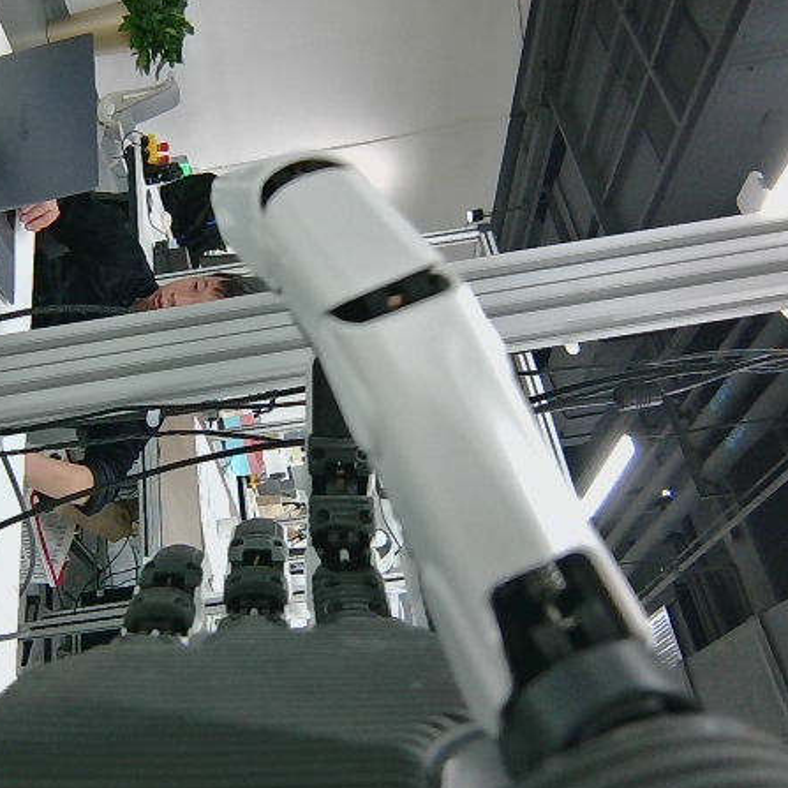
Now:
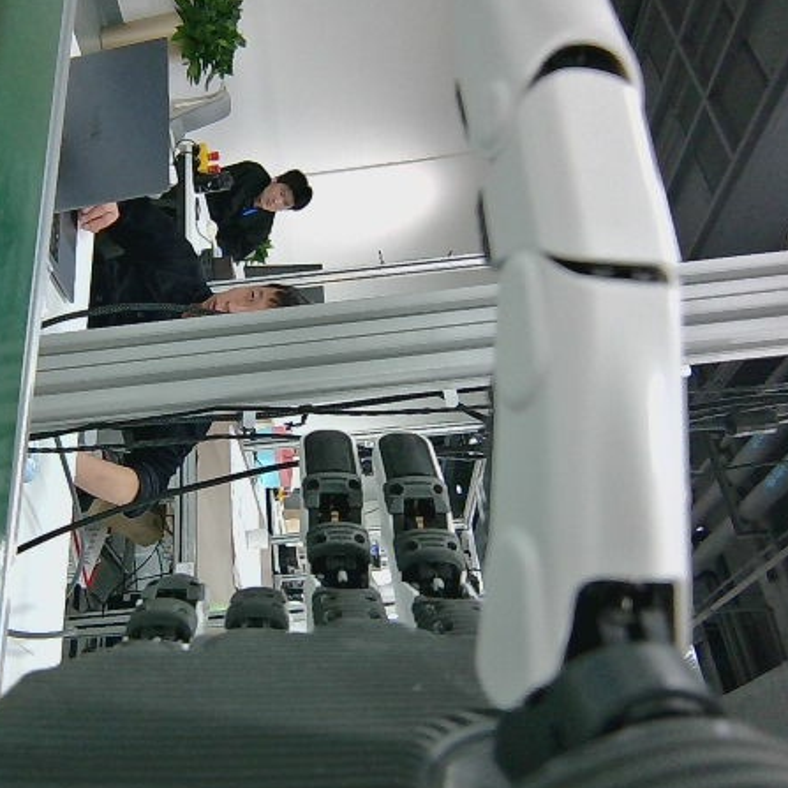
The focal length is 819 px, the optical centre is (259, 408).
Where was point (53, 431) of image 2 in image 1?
out of view
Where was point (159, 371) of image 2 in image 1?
[64, 373]
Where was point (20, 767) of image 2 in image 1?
on the gripper
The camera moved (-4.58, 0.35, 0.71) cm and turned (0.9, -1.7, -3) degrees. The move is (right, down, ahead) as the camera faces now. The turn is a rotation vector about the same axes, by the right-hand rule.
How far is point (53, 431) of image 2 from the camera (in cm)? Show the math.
Match in image 1: out of view, so can't triangulate
Estimated depth ≈ 54.7 cm
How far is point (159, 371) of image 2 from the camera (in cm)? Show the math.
Match in image 1: (64, 373)
Lens distortion: small
With the camera's turn undone = (64, 373) rotated by (-0.9, 1.7, 3) degrees = (91, 377)
Disparity in x = 91 - 159 = -68 px
Pixels from centre = 91 - 259 = -168 px
Depth = (focal length · move right - pixels from centre · move ahead) / disparity = (819 · (-4.58) - (-168) · 0.71) / (-68) = (-3751.02 - (-119.28)) / (-68) = -3631.74 / (-68) = 53.4 cm
